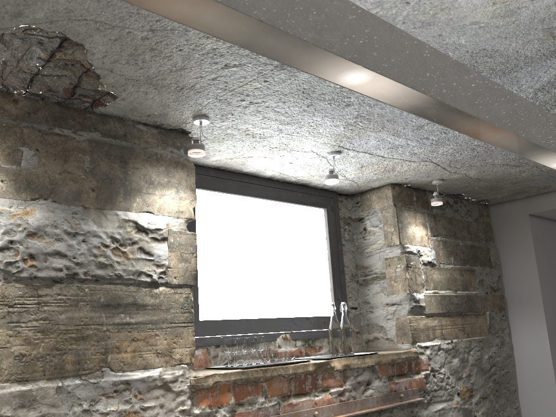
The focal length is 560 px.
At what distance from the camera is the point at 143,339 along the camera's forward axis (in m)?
2.22

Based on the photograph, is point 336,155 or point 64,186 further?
point 336,155

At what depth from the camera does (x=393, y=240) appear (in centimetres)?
364

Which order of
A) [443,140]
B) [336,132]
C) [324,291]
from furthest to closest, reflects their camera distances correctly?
1. [324,291]
2. [443,140]
3. [336,132]

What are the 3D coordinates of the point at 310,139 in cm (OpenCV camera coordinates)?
(16, -34, 279)

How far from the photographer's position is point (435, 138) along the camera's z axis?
2.89 m

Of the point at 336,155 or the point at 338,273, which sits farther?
the point at 338,273

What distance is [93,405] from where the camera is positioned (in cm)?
202

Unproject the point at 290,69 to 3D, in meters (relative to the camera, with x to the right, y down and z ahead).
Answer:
(0.05, -0.51, 2.05)

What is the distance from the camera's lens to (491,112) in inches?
48.6

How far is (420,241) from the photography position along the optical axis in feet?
12.4

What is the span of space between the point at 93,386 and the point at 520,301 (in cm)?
347

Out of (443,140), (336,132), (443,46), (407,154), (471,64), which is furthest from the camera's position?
(407,154)

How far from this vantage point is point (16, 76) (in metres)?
1.98

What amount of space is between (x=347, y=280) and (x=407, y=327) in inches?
19.6

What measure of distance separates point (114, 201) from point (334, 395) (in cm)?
151

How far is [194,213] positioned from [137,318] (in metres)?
0.87

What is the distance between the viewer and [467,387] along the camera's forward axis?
379 cm

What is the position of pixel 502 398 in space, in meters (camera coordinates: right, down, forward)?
(1.66, 1.41, 4.11)

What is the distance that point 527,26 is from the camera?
6.11ft

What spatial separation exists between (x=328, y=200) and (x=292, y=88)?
1.64 metres

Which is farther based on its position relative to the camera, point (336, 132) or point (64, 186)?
point (336, 132)

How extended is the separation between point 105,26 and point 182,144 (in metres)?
0.91
